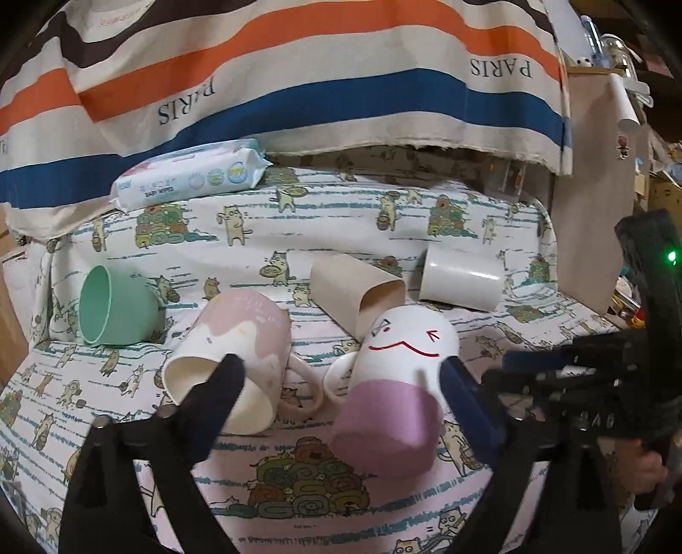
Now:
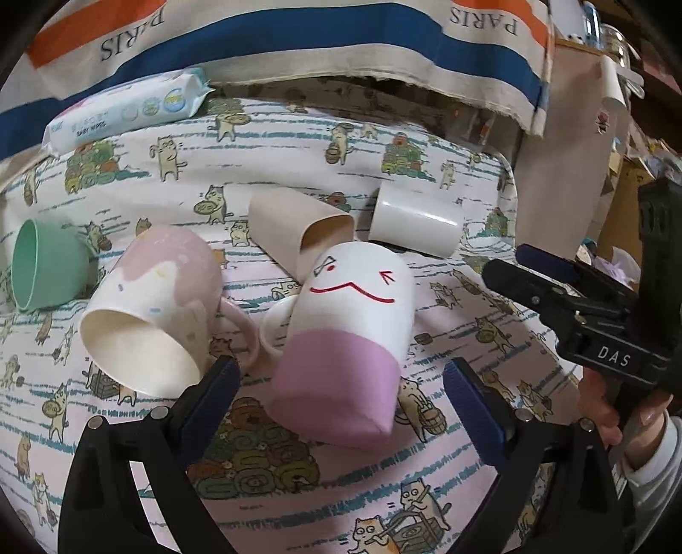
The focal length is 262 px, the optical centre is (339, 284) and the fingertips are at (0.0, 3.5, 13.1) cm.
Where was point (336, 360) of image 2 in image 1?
[389, 405]
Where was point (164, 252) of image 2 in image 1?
[243, 313]
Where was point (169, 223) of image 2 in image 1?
[236, 283]
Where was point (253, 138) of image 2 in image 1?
[311, 209]
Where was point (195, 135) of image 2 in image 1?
[259, 206]
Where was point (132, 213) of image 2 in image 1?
[201, 272]
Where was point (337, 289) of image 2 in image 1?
[391, 347]
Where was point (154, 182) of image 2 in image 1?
[222, 246]
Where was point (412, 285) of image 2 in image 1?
[455, 341]
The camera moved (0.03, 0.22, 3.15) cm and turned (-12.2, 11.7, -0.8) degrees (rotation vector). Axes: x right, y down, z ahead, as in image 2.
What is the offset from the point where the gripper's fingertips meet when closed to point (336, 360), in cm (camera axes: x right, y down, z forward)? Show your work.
Same point in image 1: (389, 405)
Lens distortion: too large to triangulate
Depth ≈ 11.0 cm
Right of the camera = (x - centre x) * depth / focal length = (336 - 339) * 11.0 / 262 = -0.1 cm
Down from the camera = (y - centre y) * depth / focal length = (360 - 284) * 11.0 / 262 = 3.2 cm
From the fingertips = (right, down, depth) - fingertips = (-0.1, 3.2, 11.0) - (0.0, 3.5, 13.1) = (-0.1, -0.3, -2.1) cm
Is that point where the fingertips would close? yes
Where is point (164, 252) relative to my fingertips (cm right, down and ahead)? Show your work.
Same point in image 1: (243, 313)
Lens distortion: too large to triangulate
Depth ≈ 12.5 cm
Right of the camera ≈ -10.0 cm
Down from the camera ≈ -1.8 cm
From the fingertips = (right, down, depth) - fingertips = (-10.0, -1.8, 12.5) - (0.0, 3.5, 13.1) = (-10.0, -5.3, -0.6) cm
Is that point where the fingertips would close? no
